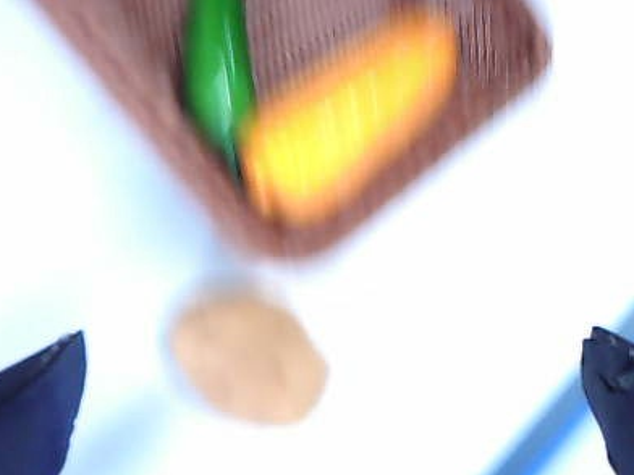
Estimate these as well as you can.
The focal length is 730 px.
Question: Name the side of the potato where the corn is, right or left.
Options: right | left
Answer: right

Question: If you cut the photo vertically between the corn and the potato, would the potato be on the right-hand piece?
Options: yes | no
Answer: no

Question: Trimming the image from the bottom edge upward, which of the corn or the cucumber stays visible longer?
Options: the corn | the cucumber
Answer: the cucumber

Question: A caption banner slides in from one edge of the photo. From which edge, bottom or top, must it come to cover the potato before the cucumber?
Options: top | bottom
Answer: bottom

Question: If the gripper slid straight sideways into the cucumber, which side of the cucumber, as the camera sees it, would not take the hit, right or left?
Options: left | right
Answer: left

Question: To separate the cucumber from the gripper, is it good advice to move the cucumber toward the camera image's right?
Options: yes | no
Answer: no

